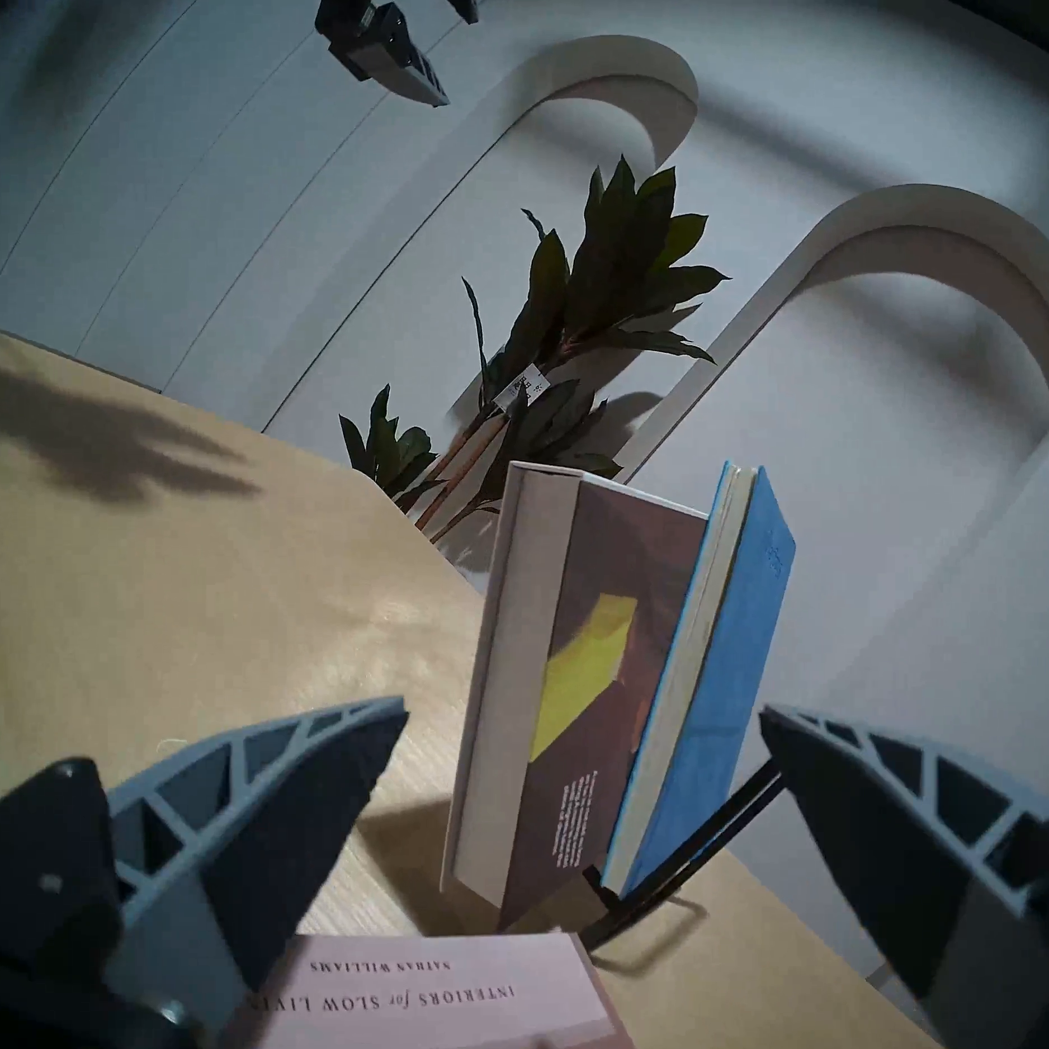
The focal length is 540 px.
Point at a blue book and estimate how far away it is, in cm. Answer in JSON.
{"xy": [712, 733], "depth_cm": 28.3}
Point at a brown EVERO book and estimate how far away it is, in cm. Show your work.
Pixel: (593, 556)
Edge pixels: (498, 905), (611, 482)
Apparent span = √((611 − 498)² + (905 − 482)²) = 438 px
Actual span ≈ 15.0 cm
Depth = focal length × actual span ÷ apparent span = 540 × 15.0 ÷ 438 = 18.5 cm
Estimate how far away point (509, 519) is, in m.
0.178
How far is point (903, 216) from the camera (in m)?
1.378
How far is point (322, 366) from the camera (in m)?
1.987
